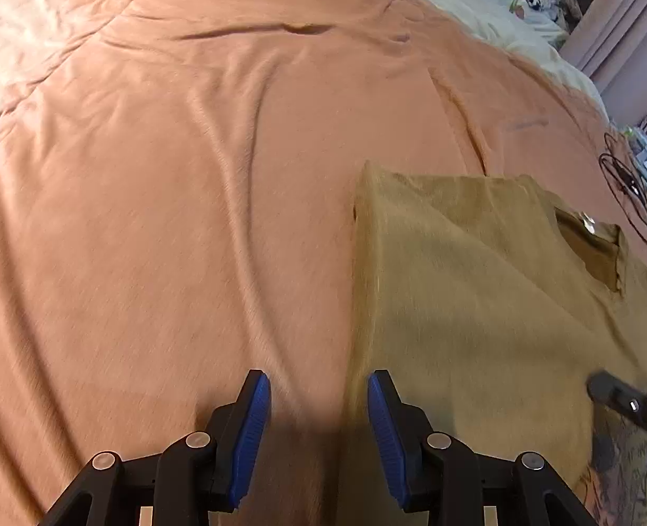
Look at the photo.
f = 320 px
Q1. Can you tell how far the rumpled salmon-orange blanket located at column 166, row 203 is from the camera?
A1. The photo places the rumpled salmon-orange blanket located at column 166, row 203 at a depth of 14.2 cm.

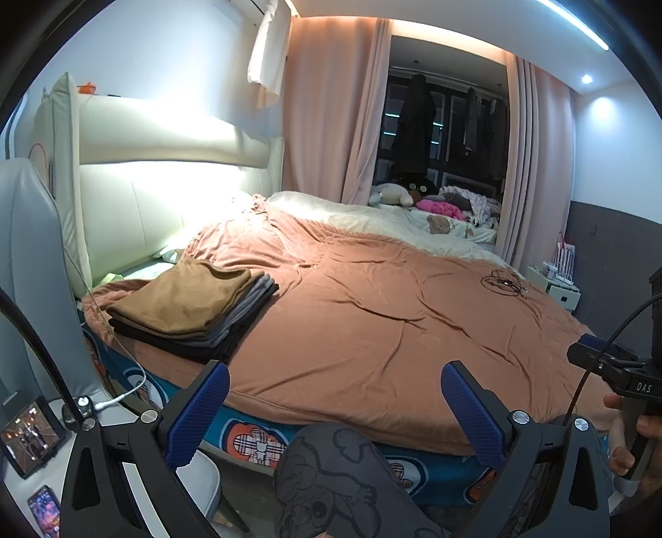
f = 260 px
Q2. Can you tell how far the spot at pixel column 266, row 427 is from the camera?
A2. The photo places the spot at pixel column 266, row 427 at a depth of 40.5 cm.

